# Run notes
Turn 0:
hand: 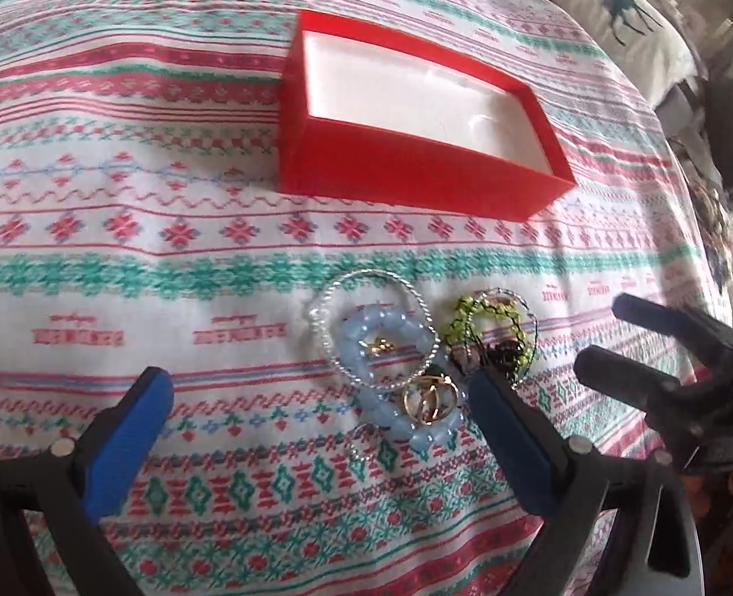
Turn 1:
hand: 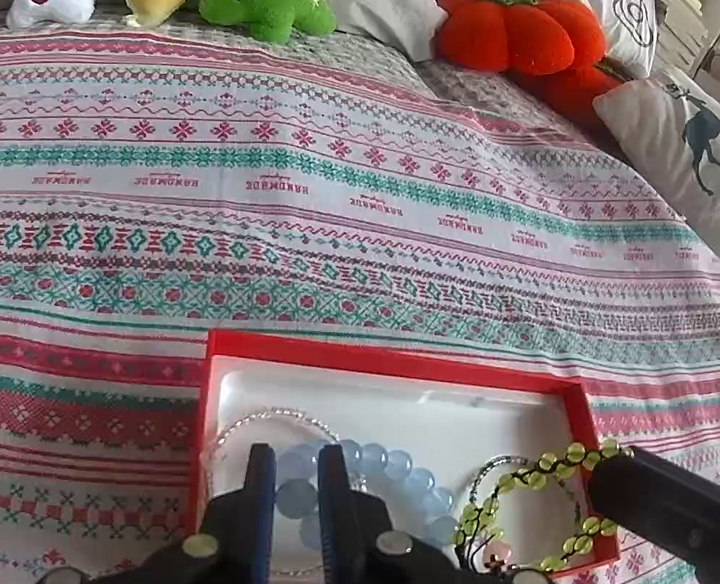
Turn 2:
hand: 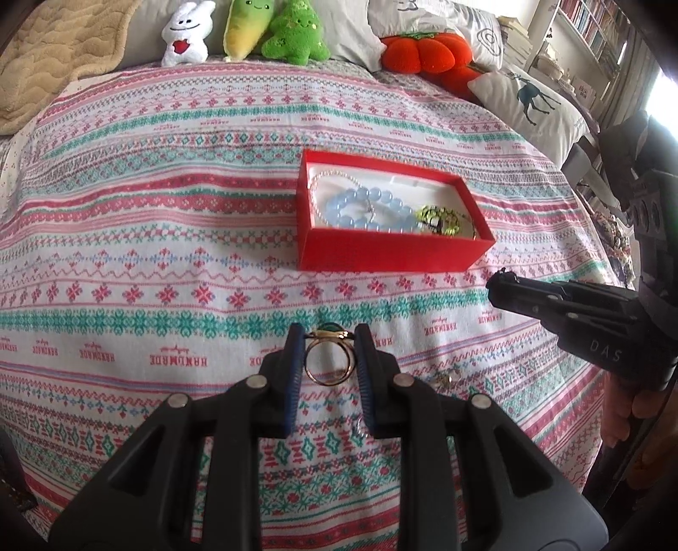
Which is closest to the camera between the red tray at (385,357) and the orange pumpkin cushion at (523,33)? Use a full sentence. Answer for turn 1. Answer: Of the red tray at (385,357) and the orange pumpkin cushion at (523,33), the one in front from the camera's view is the red tray.
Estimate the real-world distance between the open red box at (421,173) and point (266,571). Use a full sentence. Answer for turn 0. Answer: The direct distance between the open red box at (421,173) and point (266,571) works out to 19.3 cm.
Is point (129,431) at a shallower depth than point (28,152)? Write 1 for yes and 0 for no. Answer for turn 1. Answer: 1
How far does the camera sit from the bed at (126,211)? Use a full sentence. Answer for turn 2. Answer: Measured from the camera, the bed at (126,211) is 18.3 cm away.
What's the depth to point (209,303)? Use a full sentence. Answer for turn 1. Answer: The distance from the camera to point (209,303) is 20.5 cm.
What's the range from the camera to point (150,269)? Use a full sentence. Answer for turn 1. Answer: The estimated depth of point (150,269) from the camera is 20.1 cm.
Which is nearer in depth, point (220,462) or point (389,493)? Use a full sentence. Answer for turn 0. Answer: Of the two, point (220,462) and point (389,493), the one nearest the camera is point (220,462).
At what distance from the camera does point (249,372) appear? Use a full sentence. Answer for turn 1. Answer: The estimated depth of point (249,372) from the camera is 15.9 cm.
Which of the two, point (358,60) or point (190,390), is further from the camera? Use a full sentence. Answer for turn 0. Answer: Comparing how far point (358,60) and point (190,390) are from the camera, the farther is point (358,60).
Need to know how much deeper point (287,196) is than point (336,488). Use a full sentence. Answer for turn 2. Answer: Along the optical axis, point (287,196) is offset behind point (336,488) by 13.4 cm.
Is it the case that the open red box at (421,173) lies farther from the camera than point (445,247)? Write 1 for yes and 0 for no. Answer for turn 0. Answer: 0
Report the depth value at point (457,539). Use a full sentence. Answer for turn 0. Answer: In camera coordinates, point (457,539) has a depth of 14.6 cm.
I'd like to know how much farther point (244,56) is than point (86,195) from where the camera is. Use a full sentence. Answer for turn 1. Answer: The depth of point (244,56) exceeds that of point (86,195) by 11.8 cm.
